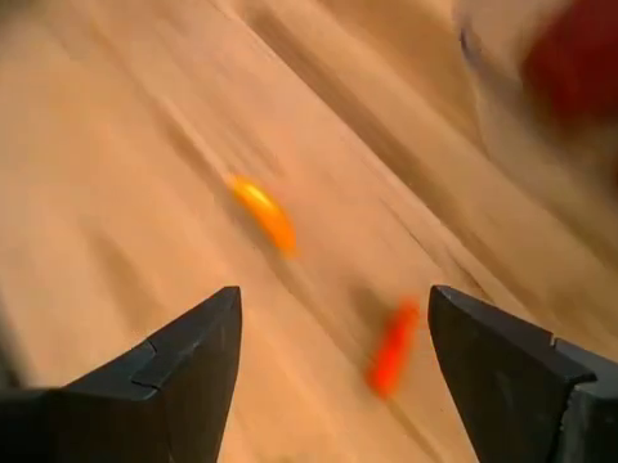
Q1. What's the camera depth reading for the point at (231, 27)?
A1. Maybe 31.8 cm.

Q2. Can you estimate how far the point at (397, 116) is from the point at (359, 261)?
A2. It's about 9.5 cm.

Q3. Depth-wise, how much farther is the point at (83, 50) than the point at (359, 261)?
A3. by 10.6 cm

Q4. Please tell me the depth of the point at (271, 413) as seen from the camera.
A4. Depth: 26.8 cm.

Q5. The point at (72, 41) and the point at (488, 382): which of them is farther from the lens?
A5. The point at (72, 41) is deeper.

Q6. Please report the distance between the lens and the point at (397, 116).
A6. 26.6 cm.

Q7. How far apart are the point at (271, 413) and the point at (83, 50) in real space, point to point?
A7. Around 34.5 cm.

